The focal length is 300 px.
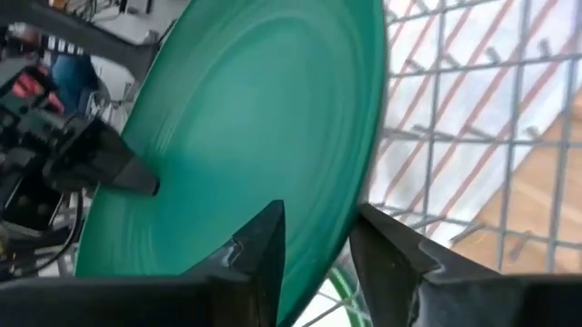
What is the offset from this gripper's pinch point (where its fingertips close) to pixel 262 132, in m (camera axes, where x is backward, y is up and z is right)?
(-0.058, 0.035, -0.027)

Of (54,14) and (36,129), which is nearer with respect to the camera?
(36,129)

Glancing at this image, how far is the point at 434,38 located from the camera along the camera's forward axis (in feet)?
1.075

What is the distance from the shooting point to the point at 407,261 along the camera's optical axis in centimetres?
6.2

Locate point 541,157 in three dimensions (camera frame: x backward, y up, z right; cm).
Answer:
(-26.7, 0.4, 22.9)

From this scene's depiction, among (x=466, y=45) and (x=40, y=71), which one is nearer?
(x=40, y=71)

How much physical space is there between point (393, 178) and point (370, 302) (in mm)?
298

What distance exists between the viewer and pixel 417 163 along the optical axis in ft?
1.122

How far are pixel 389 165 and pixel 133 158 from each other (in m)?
0.281

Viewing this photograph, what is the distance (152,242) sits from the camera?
0.205 metres

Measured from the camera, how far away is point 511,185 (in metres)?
0.282

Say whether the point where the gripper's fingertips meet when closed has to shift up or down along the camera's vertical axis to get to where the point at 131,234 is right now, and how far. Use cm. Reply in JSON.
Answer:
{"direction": "down", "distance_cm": 3.6}

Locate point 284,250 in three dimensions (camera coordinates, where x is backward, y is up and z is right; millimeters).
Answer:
(-92, -28, -2)

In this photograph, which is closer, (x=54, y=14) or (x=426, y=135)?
(x=426, y=135)

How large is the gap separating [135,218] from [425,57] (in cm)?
33.5

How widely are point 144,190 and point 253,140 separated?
11.4cm

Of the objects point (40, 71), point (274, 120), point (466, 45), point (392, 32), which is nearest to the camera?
point (274, 120)

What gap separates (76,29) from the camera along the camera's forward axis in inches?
18.64

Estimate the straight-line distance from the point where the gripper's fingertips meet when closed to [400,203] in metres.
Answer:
0.279

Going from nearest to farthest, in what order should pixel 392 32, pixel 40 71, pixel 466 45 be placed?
pixel 40 71 < pixel 466 45 < pixel 392 32

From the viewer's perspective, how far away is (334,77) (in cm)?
13.4

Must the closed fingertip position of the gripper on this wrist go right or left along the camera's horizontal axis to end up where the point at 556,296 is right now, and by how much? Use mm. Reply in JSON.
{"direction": "right", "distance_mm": 20}

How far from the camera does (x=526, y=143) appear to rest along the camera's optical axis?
27.4cm

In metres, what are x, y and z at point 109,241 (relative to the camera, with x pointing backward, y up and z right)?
(-0.219, -0.060, -0.136)

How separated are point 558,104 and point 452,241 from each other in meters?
0.162

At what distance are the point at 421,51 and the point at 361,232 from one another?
1.040 ft

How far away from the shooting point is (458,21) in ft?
1.021
